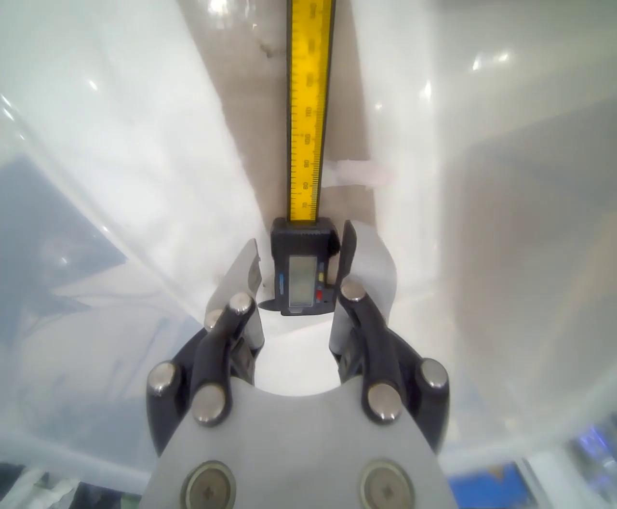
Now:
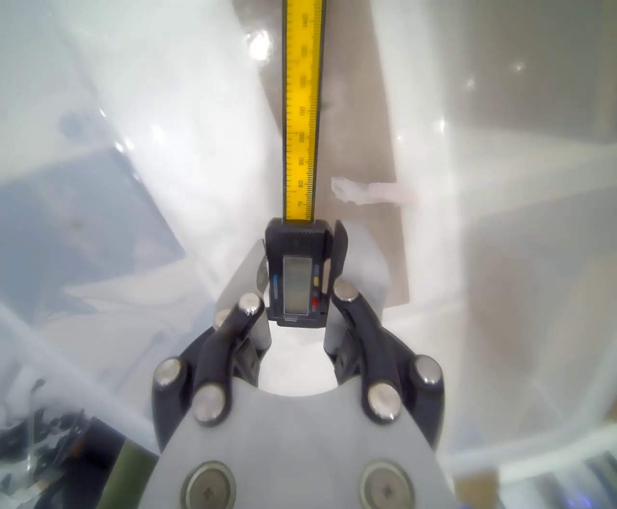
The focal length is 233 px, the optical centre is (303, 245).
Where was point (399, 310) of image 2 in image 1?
hidden
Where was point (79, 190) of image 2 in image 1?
out of view
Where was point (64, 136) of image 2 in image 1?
out of view
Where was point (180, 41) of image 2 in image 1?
out of view
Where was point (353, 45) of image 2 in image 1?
out of view
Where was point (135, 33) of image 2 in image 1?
out of view
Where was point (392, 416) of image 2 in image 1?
on the gripper
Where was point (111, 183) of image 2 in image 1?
out of view
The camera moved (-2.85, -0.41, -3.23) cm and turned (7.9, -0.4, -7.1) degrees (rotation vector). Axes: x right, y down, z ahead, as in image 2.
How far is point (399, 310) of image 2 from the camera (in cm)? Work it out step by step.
Match in image 1: hidden, so can't triangulate
Depth by eye ≈ 18.3 cm
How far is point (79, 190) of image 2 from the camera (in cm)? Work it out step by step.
Match in image 1: out of view, so can't triangulate
Depth by eye ≈ 14.2 cm
